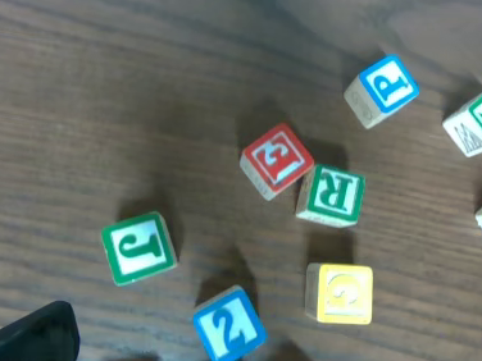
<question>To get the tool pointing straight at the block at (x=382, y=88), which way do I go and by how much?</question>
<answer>Move the gripper 63mm to the right and 11mm up.</answer>
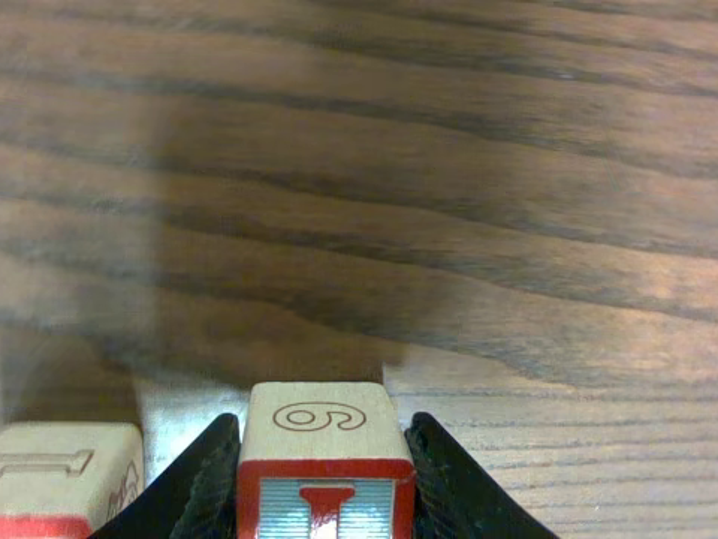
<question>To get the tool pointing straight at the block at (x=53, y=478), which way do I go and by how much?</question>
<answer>Move the gripper 47mm to the left and 1mm down.</answer>
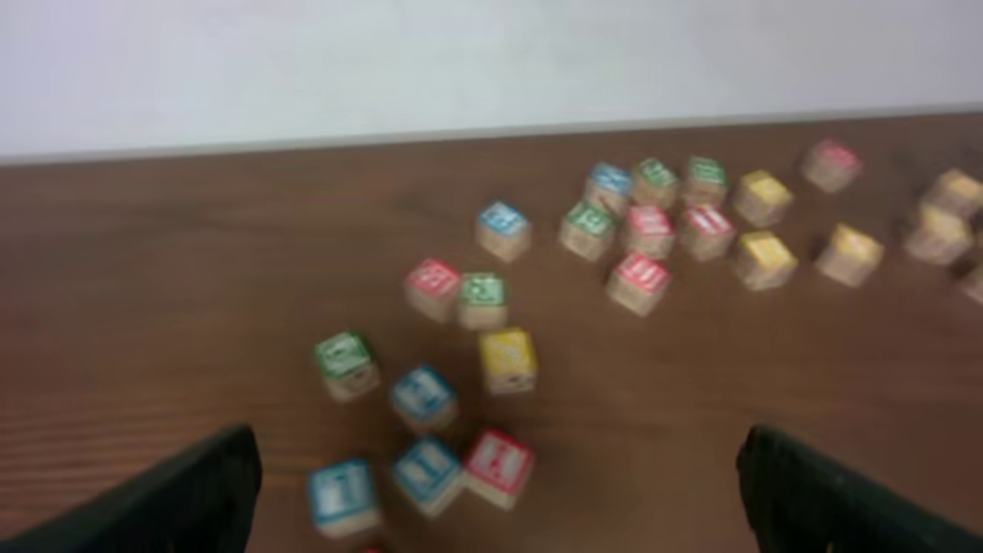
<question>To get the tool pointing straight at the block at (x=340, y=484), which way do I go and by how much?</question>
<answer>Move the gripper 87mm to the left and 158mm down.</answer>
